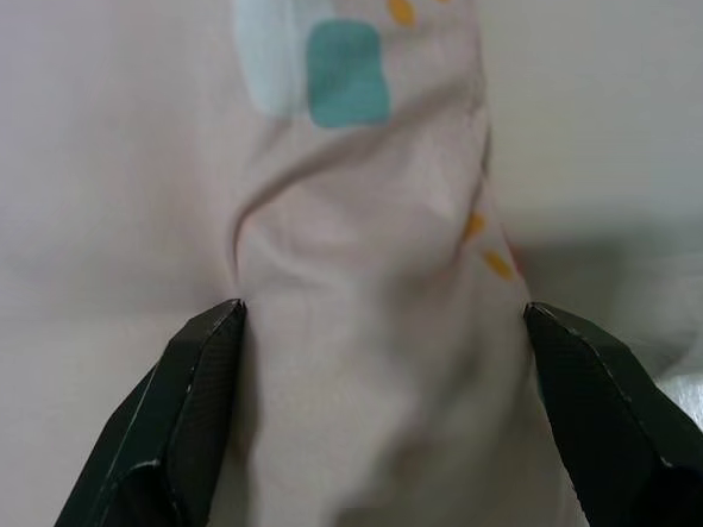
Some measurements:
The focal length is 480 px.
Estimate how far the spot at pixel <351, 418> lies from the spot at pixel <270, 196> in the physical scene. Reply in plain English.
The Euclidean distance from the spot at pixel <270, 196> to the spot at pixel <351, 418> measures 4.4 centimeters.
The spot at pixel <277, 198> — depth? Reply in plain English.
The camera sees the spot at pixel <277, 198> at a depth of 9.5 centimeters.
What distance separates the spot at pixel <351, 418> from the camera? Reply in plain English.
The range from the camera to the spot at pixel <351, 418> is 8.0 centimeters.
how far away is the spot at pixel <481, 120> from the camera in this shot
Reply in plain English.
The range from the camera to the spot at pixel <481, 120> is 12.2 centimeters.
